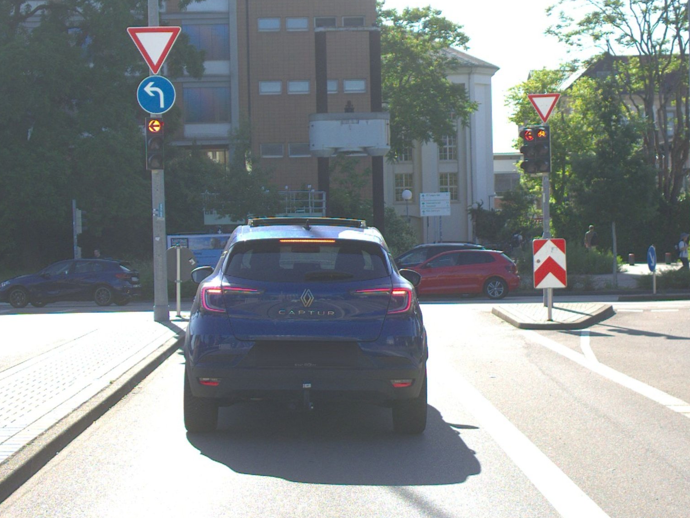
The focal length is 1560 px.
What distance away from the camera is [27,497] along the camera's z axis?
8.86m

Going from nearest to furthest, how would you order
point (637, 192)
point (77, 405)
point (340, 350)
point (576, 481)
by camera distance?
point (576, 481)
point (340, 350)
point (77, 405)
point (637, 192)

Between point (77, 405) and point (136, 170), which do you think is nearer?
point (77, 405)

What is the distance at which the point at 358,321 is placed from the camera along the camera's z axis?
35.6 feet

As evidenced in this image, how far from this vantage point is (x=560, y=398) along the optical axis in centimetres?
1444

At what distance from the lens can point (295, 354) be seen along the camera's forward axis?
35.5ft

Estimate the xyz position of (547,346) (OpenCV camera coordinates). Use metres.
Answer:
(2.64, 1.14, 20.33)

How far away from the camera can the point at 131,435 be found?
1159 cm

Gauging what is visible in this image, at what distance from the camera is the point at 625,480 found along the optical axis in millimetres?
9642

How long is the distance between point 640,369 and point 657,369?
0.22 m

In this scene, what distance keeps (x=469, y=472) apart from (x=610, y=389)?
18.4ft

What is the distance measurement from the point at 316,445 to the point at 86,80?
53147mm

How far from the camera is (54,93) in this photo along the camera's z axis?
61.6 m

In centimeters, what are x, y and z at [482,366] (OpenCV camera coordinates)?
(156, 121, 1762)

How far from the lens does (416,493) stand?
9.18 m

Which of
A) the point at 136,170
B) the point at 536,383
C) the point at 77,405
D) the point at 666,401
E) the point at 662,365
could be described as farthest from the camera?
the point at 136,170

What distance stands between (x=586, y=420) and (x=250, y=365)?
3334 mm

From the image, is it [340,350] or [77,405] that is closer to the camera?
[340,350]

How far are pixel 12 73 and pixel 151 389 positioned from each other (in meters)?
47.9

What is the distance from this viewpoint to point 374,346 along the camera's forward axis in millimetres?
10815

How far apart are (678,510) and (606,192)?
136 feet

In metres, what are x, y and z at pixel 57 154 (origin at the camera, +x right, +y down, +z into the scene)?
(-11.45, -4.13, 61.99)
